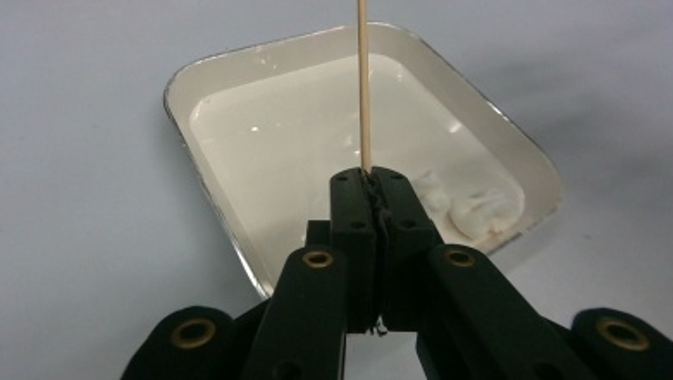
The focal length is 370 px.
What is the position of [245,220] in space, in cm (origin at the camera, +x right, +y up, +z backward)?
(-3.9, -1.3, -15.8)

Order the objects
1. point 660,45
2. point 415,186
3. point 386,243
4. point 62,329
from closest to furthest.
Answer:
point 386,243 → point 62,329 → point 415,186 → point 660,45

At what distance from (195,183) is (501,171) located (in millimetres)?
152

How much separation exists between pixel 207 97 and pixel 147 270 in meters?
0.095

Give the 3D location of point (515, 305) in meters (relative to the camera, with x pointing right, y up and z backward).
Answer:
(0.029, -0.019, -0.060)

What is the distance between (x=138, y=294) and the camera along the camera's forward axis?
0.136m

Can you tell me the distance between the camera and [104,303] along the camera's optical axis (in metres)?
0.133

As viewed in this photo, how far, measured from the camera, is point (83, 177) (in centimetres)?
16.0

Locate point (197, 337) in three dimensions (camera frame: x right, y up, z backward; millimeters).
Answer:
(-21, -23, -57)

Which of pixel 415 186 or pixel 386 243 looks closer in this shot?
pixel 386 243

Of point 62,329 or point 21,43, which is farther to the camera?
point 21,43

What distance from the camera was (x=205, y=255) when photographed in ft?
0.488

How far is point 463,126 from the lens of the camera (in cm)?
20.9

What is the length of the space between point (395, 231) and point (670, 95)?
300 mm

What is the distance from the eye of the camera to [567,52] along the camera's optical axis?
10.89 inches

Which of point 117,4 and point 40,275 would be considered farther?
point 117,4

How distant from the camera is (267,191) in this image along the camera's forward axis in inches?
6.62

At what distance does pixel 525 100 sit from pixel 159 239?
22.4 cm

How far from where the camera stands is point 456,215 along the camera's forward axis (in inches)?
6.88

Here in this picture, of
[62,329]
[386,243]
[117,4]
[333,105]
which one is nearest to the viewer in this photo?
[386,243]

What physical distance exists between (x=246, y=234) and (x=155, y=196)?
4.4 centimetres

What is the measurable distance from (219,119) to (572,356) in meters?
0.175

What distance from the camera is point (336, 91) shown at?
21.2cm
